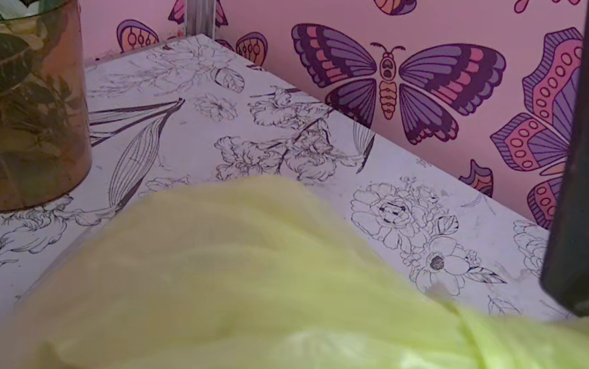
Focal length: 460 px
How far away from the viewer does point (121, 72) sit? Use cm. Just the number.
67.2
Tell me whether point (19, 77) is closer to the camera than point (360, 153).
Yes.
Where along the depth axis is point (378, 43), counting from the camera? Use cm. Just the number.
66.5
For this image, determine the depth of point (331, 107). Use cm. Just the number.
76.0
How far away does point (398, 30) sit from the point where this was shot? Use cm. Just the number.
63.7
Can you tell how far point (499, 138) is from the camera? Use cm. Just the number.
60.7
